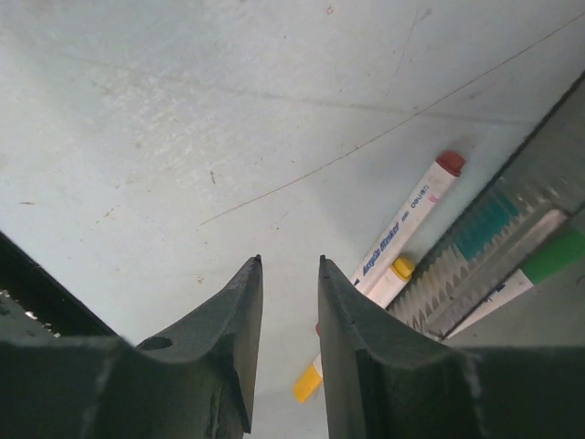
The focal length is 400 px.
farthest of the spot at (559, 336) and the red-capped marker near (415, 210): the spot at (559, 336)
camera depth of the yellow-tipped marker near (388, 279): 20 cm
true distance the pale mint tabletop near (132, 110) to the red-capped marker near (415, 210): 13 cm
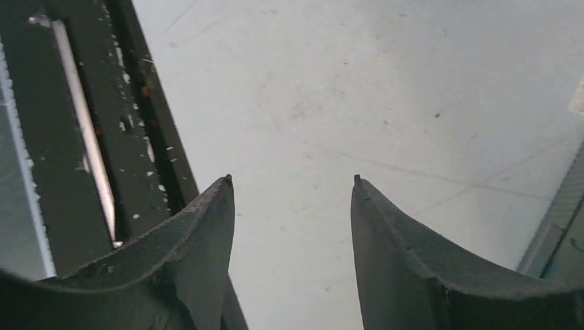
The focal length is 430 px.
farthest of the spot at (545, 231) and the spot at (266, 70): the spot at (266, 70)
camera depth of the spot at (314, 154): 36 cm
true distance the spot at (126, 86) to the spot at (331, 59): 19 cm
